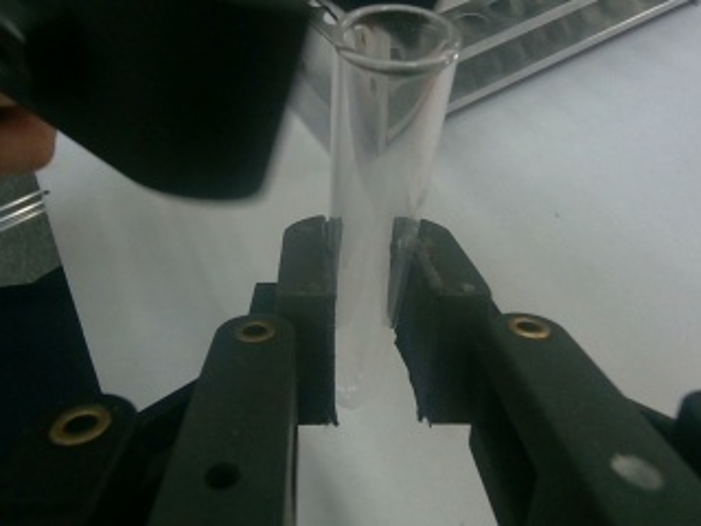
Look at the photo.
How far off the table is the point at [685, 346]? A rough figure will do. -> 0 millimeters
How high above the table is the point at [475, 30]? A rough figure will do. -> 45 millimeters
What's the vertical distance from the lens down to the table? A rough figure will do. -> 181 millimeters
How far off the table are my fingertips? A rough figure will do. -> 83 millimeters
